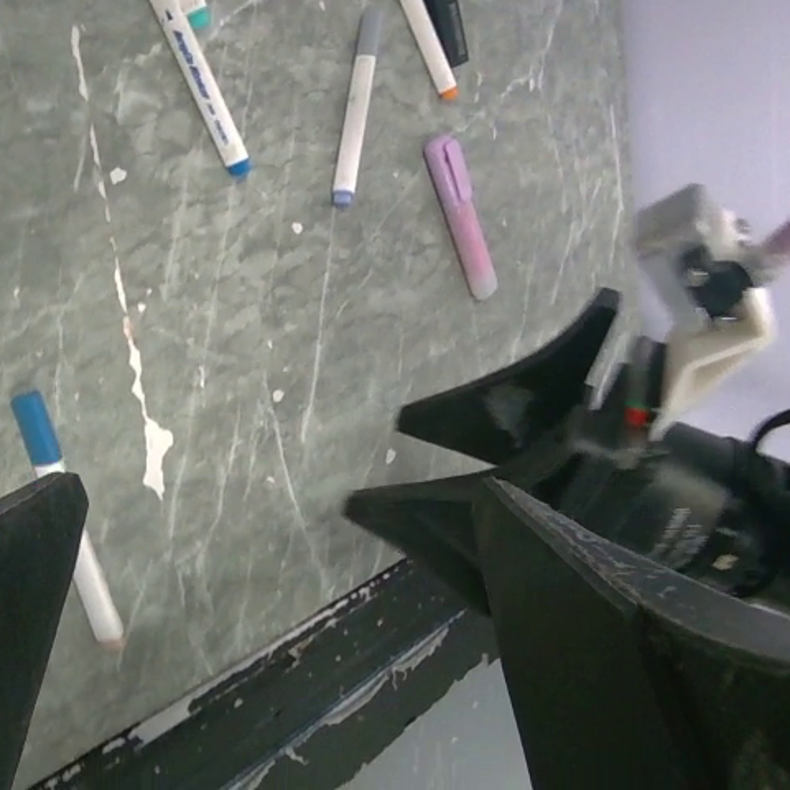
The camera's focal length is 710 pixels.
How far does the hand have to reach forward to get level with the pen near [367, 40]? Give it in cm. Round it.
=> 36 centimetres more.
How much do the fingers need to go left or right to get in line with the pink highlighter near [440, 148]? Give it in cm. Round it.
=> About 9 centimetres to the right, I think.
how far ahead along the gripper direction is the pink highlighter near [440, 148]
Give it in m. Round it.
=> 0.34 metres forward.
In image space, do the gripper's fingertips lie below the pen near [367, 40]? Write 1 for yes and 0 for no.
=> 1.
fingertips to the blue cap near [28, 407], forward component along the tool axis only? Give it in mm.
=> Approx. 100 millimetres.
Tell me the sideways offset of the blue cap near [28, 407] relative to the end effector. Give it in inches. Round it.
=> Best guess: 4 inches to the left.
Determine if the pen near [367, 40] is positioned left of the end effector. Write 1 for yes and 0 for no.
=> 0
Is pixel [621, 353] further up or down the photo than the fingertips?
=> Pixel [621, 353] is further up in the photo.
